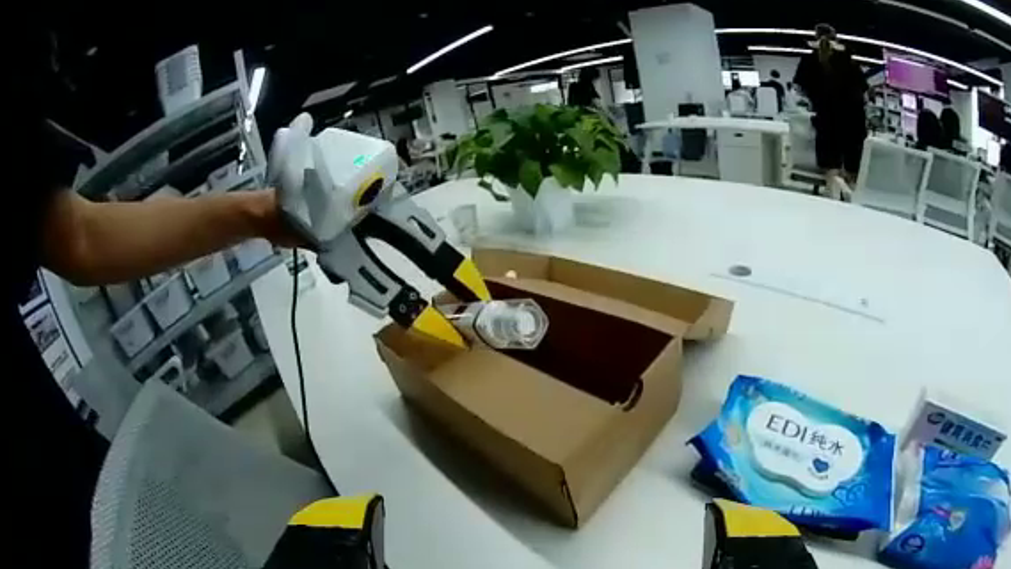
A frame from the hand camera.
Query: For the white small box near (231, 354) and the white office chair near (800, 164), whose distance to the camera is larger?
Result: white office chair
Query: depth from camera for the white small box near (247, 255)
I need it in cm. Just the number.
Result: 171.9
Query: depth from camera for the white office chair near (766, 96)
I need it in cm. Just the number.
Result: 387.2
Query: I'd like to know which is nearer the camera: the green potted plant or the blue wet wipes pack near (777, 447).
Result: blue wet wipes pack
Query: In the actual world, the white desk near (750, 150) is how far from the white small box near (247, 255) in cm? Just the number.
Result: 369.7
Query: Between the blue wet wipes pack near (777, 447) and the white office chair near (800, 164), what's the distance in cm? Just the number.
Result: 313.4
